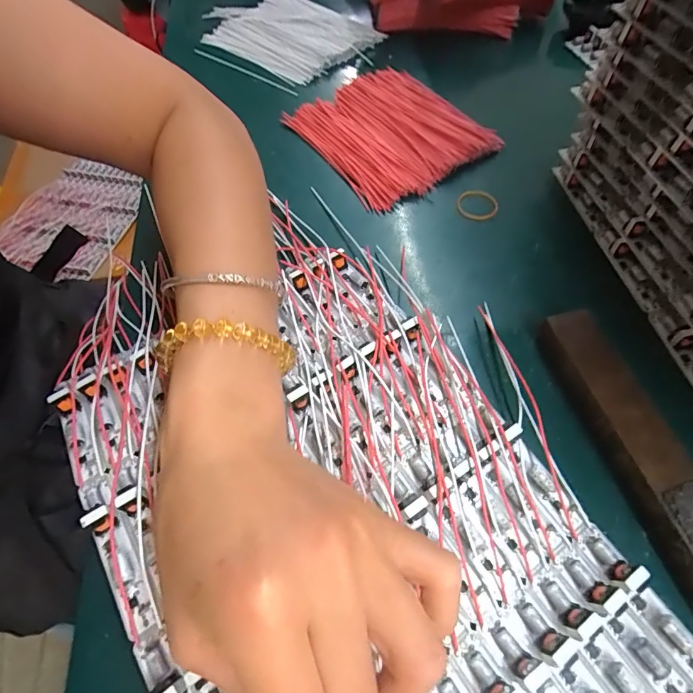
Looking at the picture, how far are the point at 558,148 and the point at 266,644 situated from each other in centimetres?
40.0

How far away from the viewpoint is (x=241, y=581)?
11.0 centimetres

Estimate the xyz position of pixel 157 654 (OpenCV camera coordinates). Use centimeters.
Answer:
(-7.6, 12.3, 17.1)

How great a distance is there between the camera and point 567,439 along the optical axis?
23.3 cm

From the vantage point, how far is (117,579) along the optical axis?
185mm

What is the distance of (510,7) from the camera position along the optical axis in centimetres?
47.3

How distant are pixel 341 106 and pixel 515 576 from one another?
1.332 feet

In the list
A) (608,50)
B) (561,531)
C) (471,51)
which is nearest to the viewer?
(561,531)

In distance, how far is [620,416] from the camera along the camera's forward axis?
0.22m

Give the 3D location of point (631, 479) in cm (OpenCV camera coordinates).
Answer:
(14.2, 6.6, 21.3)

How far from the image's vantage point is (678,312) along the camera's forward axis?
0.27 metres

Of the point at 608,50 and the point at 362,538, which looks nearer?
the point at 362,538

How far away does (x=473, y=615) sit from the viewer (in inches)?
7.34

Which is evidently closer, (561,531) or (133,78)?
(561,531)

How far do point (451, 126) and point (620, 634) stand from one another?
0.37 m

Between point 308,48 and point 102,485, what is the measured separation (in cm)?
49.4

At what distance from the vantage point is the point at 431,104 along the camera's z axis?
397mm

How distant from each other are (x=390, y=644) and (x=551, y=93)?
61.9 cm

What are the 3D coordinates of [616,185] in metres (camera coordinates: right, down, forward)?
(0.193, -0.115, 0.306)

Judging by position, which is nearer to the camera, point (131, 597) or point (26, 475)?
point (131, 597)

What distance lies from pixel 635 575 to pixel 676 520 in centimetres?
3.5

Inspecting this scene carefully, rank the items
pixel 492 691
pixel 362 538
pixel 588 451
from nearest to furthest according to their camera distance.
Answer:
1. pixel 362 538
2. pixel 492 691
3. pixel 588 451

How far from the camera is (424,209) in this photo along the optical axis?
1.121 feet
